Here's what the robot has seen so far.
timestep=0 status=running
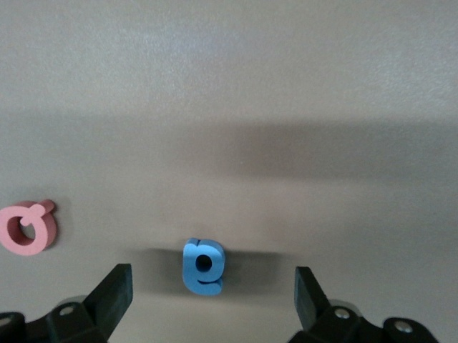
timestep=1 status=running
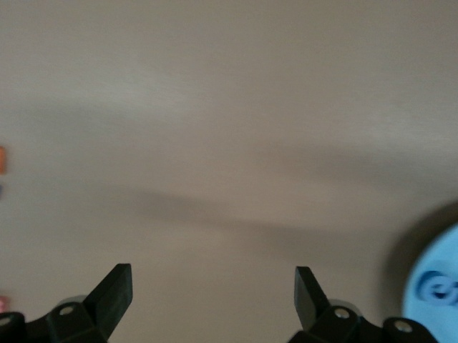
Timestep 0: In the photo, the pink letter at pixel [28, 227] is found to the left of the gripper.
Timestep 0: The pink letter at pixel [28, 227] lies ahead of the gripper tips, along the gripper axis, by 0.7 cm.
